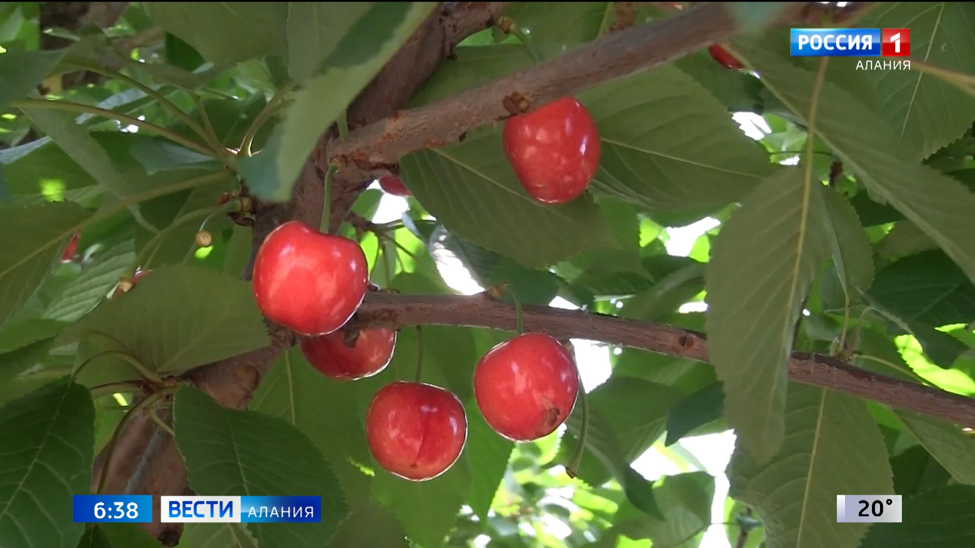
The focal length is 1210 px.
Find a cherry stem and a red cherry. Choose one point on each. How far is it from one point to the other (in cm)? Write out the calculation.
Cherry stem: at (581, 432), depth ≈ 28.2 cm
Red cherry: at (309, 279), depth ≈ 23.8 cm
Gap across the image ≈ 6.8 cm
Depth gap = 28.2 − 23.8 = 4.4 cm
Distance = √(gap across the image² + depth gap²) = √(6.8² + 4.4²) = 8.1 cm
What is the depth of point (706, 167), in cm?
26.8
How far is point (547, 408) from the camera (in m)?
0.268
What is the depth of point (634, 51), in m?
0.196
